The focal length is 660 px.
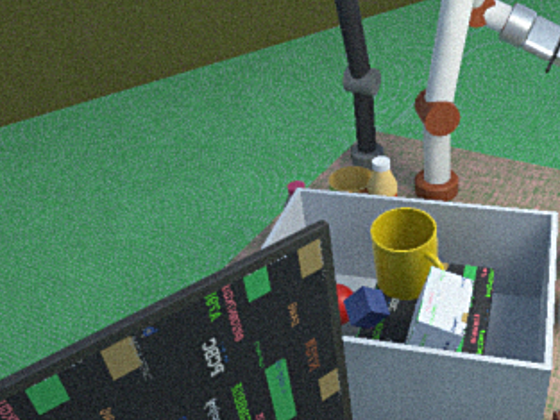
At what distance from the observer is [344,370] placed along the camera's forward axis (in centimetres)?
56.4

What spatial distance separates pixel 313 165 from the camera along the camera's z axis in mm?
2781

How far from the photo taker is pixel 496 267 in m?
0.988

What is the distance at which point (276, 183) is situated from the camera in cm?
270.7

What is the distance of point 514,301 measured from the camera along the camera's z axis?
0.999 m

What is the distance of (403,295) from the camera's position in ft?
2.965

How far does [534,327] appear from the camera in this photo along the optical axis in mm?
947

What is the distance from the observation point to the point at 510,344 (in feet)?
3.051
